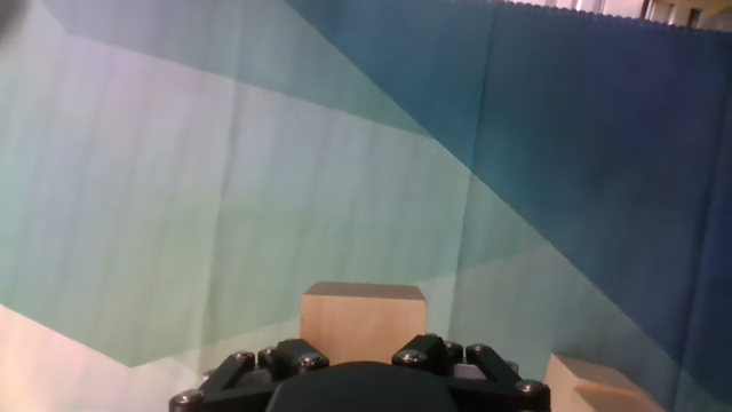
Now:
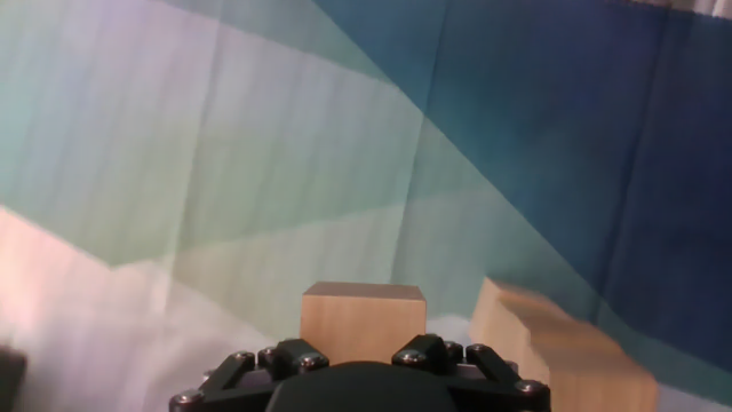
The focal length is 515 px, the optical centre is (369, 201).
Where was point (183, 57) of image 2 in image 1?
[195, 124]
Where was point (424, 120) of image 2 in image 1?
[472, 178]
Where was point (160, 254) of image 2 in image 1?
[183, 349]
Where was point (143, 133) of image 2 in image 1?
[155, 212]
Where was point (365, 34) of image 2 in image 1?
[399, 87]
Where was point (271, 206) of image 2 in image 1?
[305, 285]
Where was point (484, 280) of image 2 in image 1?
[550, 357]
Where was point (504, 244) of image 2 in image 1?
[571, 312]
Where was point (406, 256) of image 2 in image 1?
[460, 333]
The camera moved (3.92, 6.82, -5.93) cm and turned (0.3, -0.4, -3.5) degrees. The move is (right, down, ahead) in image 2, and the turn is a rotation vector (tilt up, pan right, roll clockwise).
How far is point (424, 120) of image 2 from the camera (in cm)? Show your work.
In image 1: (472, 178)
Lens distortion: small
Corrected for the turn = (472, 178) rotated by (-0.3, 0.4, 3.5) degrees = (477, 187)
Shift in y = 187 - 120 = 67 px
Pixels from centre = 187 - 201 = -14 px
Depth = (focal length * move down - pixels from centre * move ahead) / shift = (515 * 6.82 - (-14) * (-5.93)) / 67 = (3512.3 - 83.02) / 67 = 3429.28 / 67 = 51.2 cm
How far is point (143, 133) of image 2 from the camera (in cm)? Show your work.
In image 1: (155, 212)
Lens distortion: small
Corrected for the turn = (155, 212) rotated by (-0.3, 0.4, 3.5) degrees = (159, 202)
Shift in y = 202 - 133 = 69 px
Pixels from centre = 202 - 201 = 1 px
Depth = (focal length * move down - pixels from centre * move ahead) / shift = (515 * 6.82 - 1 * (-5.93)) / 69 = (3512.3 - (-5.93)) / 69 = 3518.23 / 69 = 51.0 cm
